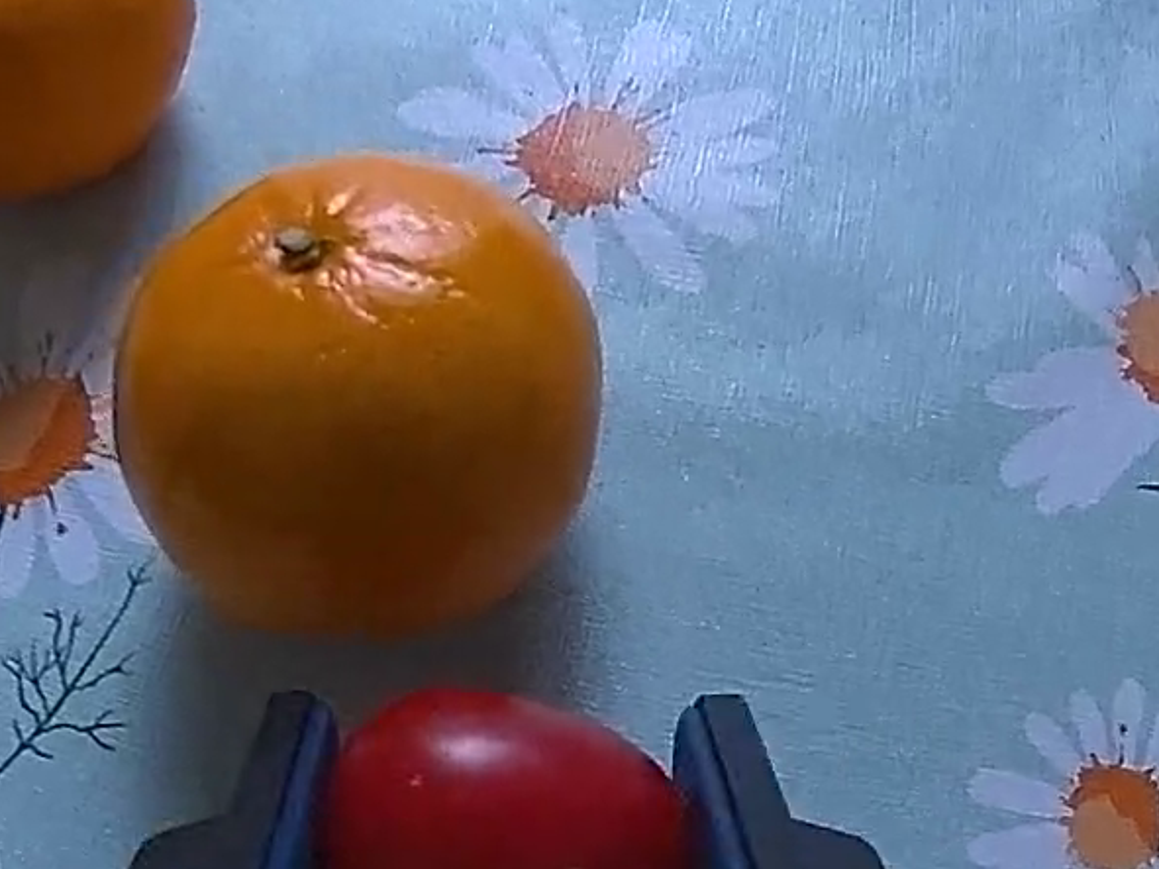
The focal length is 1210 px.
Now find how far the small red tomato at x=504, y=840 is from the big orange at x=357, y=393. [centimetres] Digits only.
4.6
Before I do anything, I need to know how wide the big orange at x=357, y=393 is. [centimetres] Digits only.
5.5
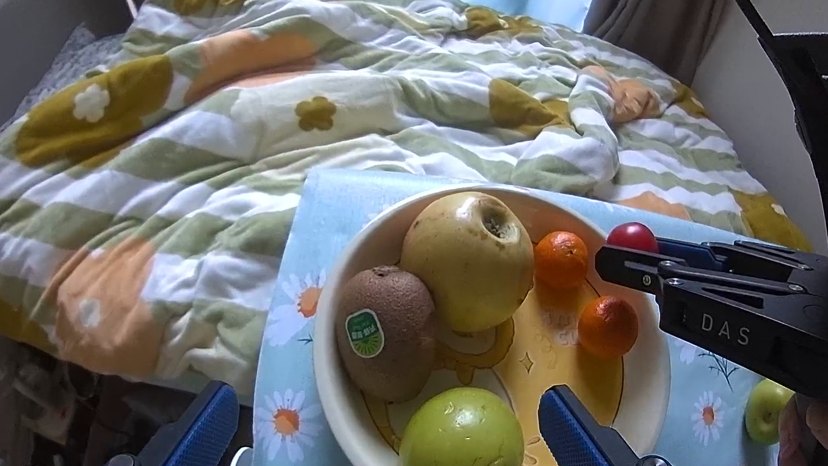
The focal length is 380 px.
Now find how far the small red fruit at x=632, y=237 is from the cream bowl at x=653, y=389. [centimetres] Digits only.
8.7
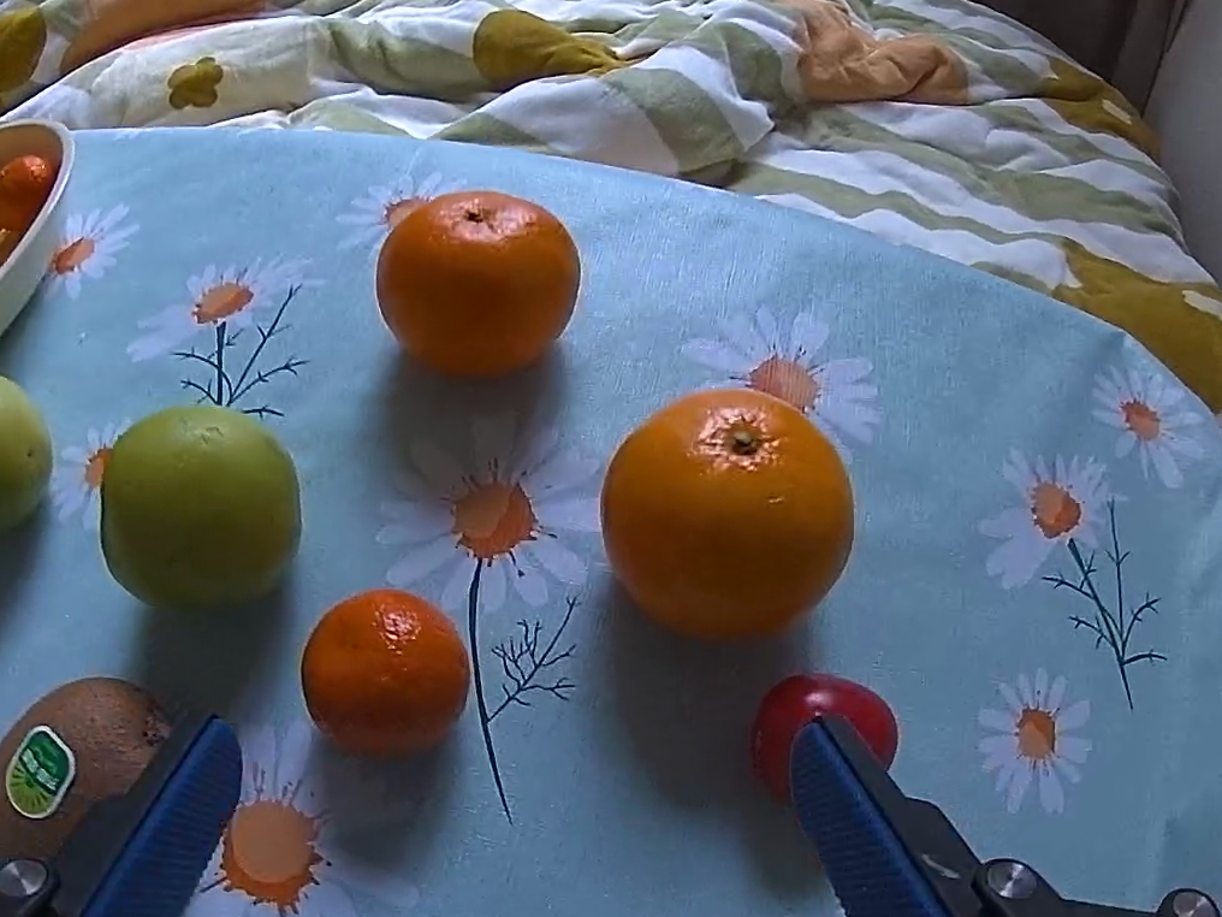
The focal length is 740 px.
Now find how far the red cherry tomato at x=820, y=696 is from the small mandarin at x=386, y=672. [centimetres] Digits only.
9.2
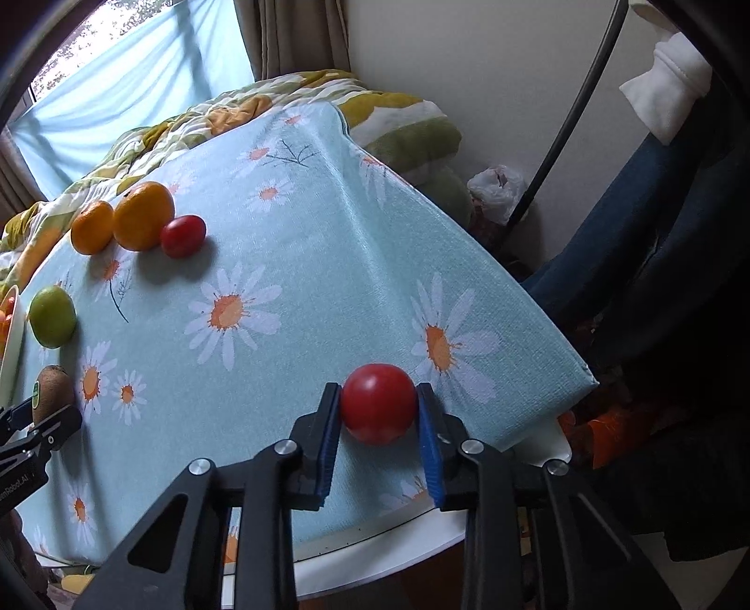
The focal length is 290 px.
Now find how far the red tomato at x=378, y=408 is from the quilted blanket at x=225, y=113. [centimetres] Digits only.
92.1
